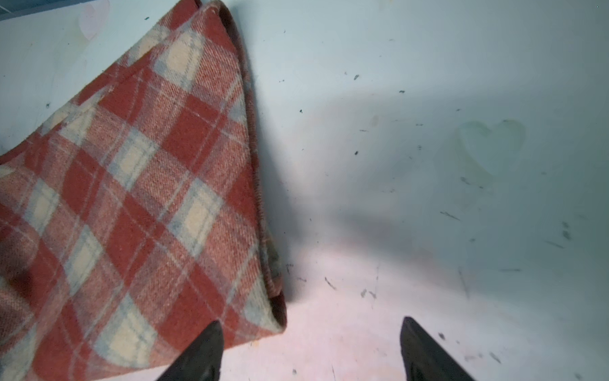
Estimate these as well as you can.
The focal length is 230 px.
### So how far away from us is pixel (220,307) in this picture? (Unit: m)
0.148 meters.

### What's the range from the camera to pixel (475,198)? (Unit: m)
0.136 meters.

### Tell me how far into the scene pixel (198,177) sits, measured from the camera. (Unit: m)
0.180 meters.

